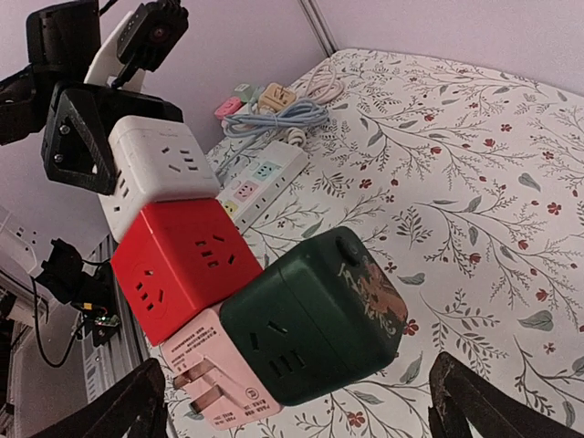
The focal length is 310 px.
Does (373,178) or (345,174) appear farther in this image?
(345,174)

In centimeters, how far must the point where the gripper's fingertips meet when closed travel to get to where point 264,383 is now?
3.1

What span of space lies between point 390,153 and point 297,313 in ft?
1.150

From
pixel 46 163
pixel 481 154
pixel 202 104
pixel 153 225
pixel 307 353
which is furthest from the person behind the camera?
pixel 202 104

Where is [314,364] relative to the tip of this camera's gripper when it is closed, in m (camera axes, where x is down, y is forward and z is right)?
(0.001, 0.012, 0.007)

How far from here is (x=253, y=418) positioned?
0.413ft

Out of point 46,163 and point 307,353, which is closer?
point 307,353

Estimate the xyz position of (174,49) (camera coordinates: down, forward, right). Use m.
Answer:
(-0.364, 0.574, -0.256)

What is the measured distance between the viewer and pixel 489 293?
0.240 meters

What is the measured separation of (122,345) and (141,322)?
35.3 centimetres

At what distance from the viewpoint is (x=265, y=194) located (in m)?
0.441

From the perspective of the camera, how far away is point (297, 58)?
2.404 feet

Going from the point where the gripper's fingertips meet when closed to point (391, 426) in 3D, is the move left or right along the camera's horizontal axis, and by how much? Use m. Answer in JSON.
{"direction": "right", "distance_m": 0.081}

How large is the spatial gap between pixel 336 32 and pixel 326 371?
78.9 centimetres

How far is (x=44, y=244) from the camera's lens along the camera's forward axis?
40.1 cm

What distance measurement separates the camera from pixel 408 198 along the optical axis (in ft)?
1.145

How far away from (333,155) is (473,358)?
0.336 m

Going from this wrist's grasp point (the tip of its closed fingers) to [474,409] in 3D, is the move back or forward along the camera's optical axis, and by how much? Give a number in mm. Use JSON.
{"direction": "back", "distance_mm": 30}

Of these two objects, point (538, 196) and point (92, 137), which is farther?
point (538, 196)

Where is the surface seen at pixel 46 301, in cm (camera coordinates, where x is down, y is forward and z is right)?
(22.1, 62.3, -64.9)

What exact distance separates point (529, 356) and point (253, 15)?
0.784m

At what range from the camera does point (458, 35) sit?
0.424m

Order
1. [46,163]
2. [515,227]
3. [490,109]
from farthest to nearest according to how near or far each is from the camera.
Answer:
1. [490,109]
2. [515,227]
3. [46,163]

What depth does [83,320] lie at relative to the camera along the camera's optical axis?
502 mm

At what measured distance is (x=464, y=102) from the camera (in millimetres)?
400

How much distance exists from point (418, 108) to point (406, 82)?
0.301 feet

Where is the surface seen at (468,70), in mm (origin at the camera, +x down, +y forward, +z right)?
(-256, 442, 306)
